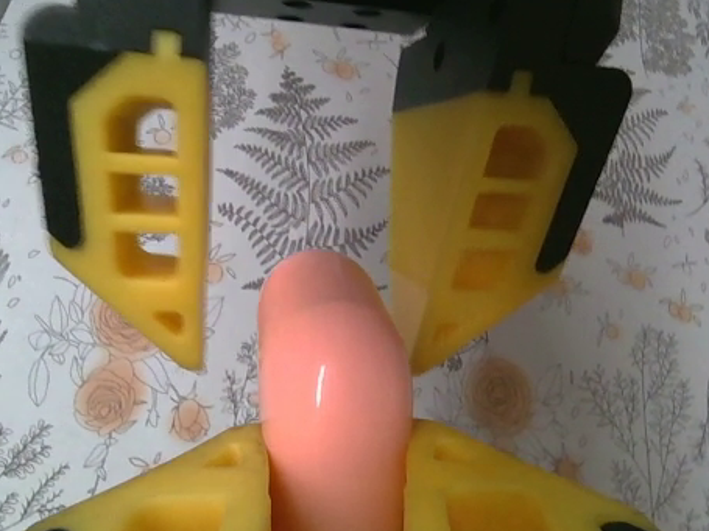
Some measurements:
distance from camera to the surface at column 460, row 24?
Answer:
109mm
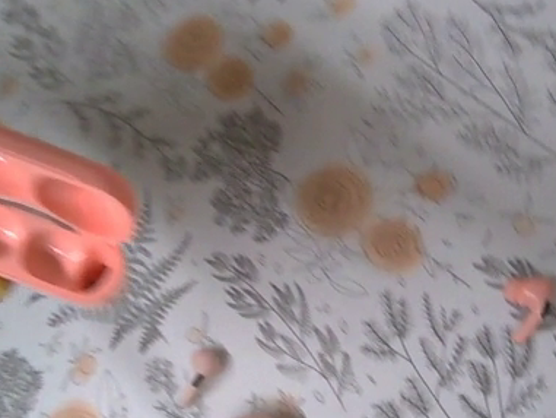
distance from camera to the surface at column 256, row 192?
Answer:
326mm
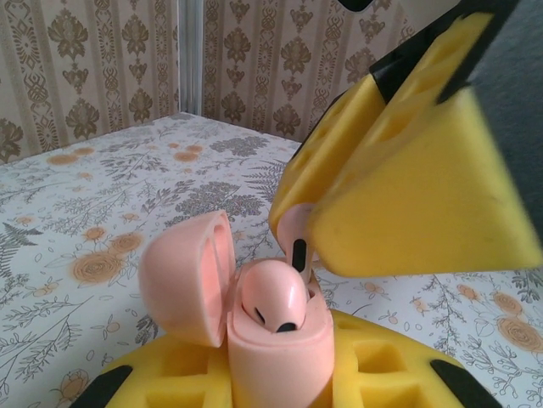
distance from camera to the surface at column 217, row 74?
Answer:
783mm
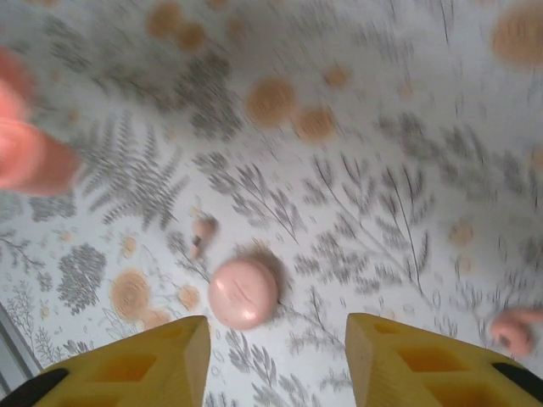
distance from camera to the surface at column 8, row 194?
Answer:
349mm
